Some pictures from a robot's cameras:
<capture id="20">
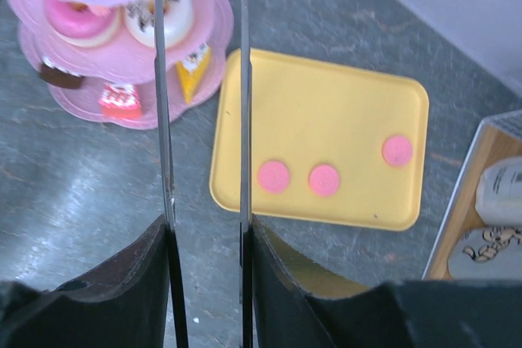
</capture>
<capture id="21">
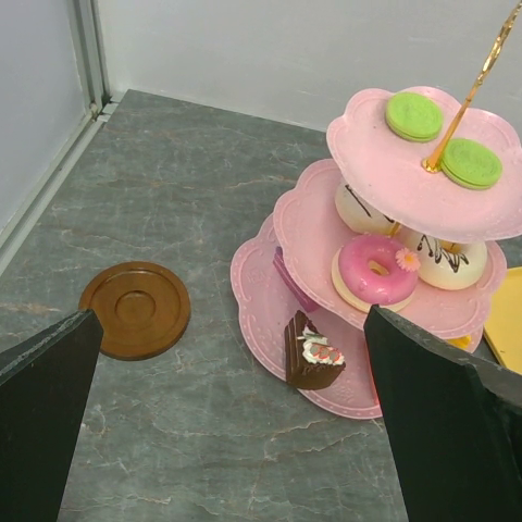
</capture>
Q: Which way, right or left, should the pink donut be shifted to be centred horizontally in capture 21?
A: Left
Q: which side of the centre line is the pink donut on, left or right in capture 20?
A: Left
